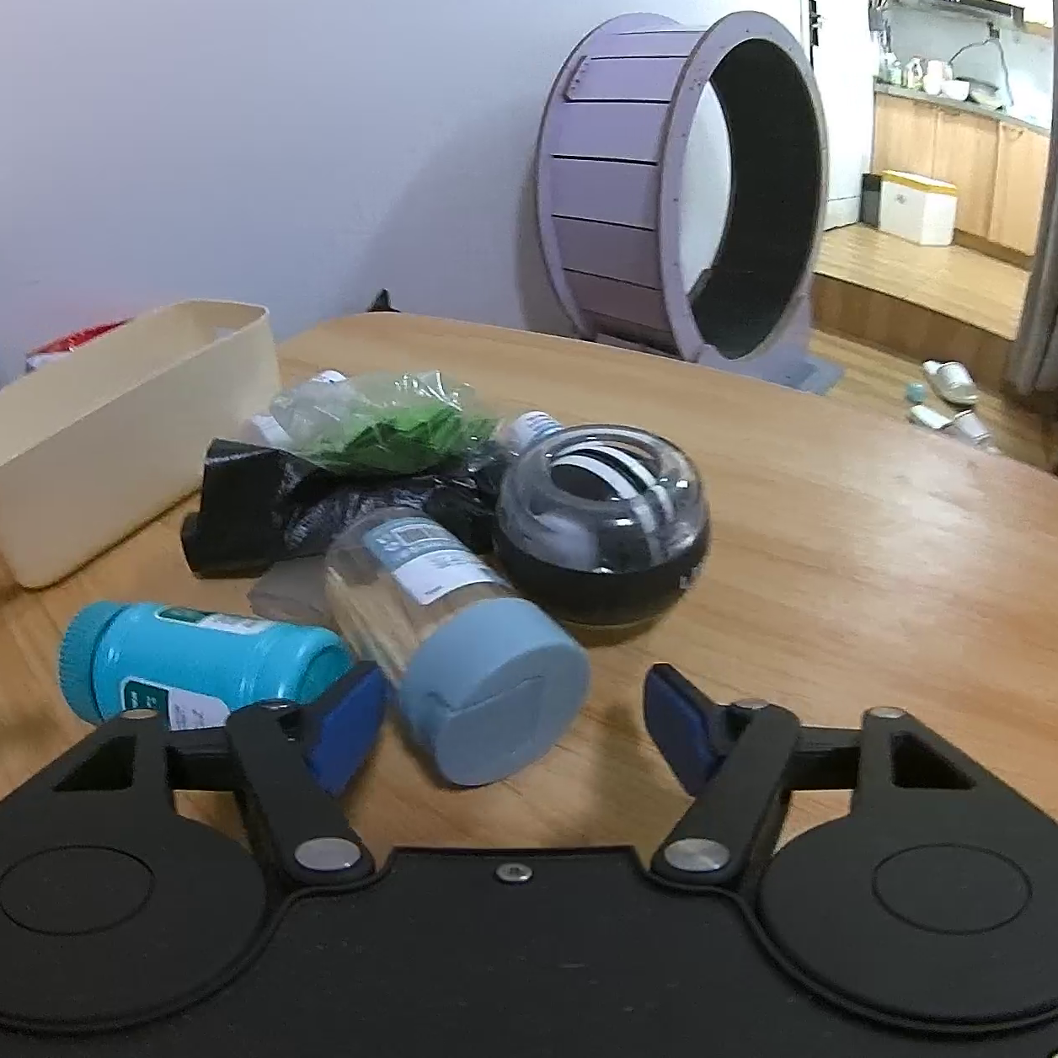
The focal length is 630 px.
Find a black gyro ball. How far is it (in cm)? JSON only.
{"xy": [603, 526], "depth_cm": 18.3}
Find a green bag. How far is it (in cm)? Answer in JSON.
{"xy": [397, 424], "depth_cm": 23.0}
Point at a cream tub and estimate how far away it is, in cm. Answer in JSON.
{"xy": [102, 437], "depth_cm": 24.7}
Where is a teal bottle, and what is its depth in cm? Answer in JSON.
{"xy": [203, 660], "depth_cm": 15.1}
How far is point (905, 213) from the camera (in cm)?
226.7
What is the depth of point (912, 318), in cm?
159.9
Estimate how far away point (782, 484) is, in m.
0.273
